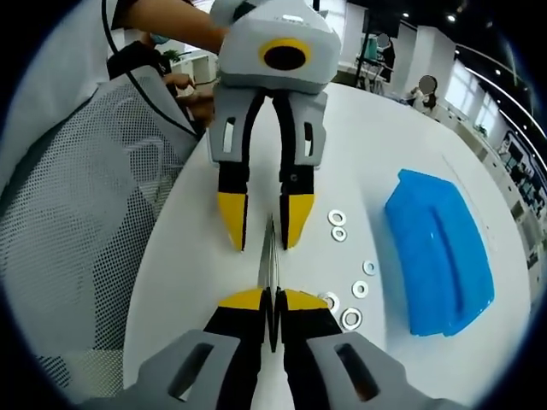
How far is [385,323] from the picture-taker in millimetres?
111

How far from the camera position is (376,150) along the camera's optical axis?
26.8 cm

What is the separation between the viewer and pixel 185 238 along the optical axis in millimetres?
152

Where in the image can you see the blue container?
[440, 248]

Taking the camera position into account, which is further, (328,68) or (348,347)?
(328,68)

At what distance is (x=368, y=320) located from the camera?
4.49 inches

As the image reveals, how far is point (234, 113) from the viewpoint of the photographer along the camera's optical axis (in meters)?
0.11

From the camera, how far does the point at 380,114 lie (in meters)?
0.40

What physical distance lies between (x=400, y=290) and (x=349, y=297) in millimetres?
57

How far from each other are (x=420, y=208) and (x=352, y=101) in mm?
472

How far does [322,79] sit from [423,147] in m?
0.41

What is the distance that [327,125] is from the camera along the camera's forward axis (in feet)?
1.01

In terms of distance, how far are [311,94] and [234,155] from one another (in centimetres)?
7.6

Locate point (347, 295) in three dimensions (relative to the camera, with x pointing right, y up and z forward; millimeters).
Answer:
(59, -71, 129)

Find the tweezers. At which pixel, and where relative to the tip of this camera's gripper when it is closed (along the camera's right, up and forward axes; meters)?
(270,256), offset (-0.008, 0.022, 0.023)

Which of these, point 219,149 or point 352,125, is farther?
point 352,125

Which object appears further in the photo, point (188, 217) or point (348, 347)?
point (188, 217)

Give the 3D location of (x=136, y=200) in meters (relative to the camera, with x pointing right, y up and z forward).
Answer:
(-0.170, 0.011, 0.173)

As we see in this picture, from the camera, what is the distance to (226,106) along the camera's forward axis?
4.40 inches
